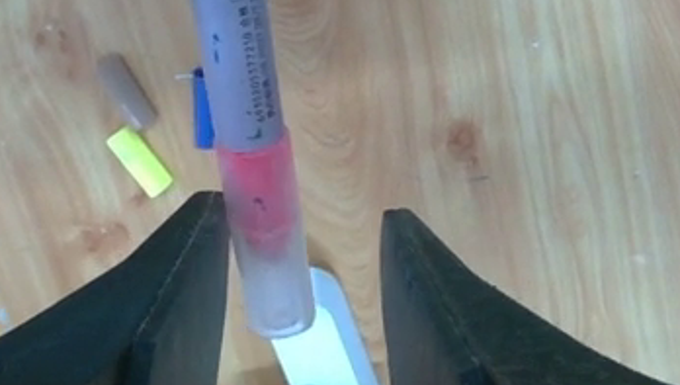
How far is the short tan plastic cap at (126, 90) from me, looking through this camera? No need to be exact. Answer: Approximately 34 cm.
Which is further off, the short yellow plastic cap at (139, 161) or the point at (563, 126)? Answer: The short yellow plastic cap at (139, 161).
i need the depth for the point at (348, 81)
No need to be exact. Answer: Approximately 31 cm.
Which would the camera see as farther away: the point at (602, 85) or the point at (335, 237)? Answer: The point at (335, 237).
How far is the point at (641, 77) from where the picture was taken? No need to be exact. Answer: Approximately 28 cm.
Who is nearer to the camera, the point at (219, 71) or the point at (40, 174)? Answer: The point at (219, 71).
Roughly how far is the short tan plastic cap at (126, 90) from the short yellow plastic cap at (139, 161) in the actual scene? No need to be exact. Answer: Approximately 3 cm.
